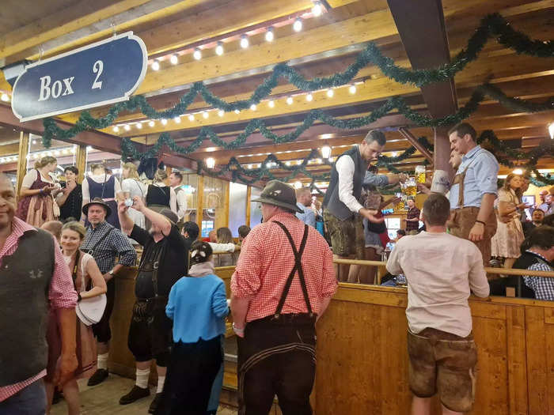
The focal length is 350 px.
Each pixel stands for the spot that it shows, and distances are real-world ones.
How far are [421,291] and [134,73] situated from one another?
2.28 meters

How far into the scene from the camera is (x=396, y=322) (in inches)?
107

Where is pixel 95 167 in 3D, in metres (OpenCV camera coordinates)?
(-2.53, -0.55, 4.83)

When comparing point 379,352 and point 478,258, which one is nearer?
point 478,258

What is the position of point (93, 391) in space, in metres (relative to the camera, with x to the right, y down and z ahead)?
(-1.85, 1.86, 3.51)

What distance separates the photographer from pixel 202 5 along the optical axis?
12.9ft

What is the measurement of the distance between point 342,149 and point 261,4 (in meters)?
6.17

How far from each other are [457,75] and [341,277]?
3774 mm

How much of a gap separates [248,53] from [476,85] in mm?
3440

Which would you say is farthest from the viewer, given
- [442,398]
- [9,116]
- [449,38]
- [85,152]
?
[85,152]

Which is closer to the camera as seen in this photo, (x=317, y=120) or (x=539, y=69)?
(x=539, y=69)

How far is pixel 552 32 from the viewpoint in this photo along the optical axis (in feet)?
13.3

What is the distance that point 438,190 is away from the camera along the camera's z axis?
302cm

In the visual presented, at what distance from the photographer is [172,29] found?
14.1ft

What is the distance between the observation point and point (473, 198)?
2.55 m

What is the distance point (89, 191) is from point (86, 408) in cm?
265

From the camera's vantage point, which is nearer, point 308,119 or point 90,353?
point 90,353

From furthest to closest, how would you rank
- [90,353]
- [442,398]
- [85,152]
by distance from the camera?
[85,152] → [90,353] → [442,398]

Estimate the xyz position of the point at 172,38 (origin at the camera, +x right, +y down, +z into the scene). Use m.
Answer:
(-1.30, -2.11, 4.34)

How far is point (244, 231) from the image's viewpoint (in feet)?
20.0

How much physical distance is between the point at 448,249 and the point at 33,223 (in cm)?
487

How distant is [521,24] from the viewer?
414 cm

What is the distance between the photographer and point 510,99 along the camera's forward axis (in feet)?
15.4
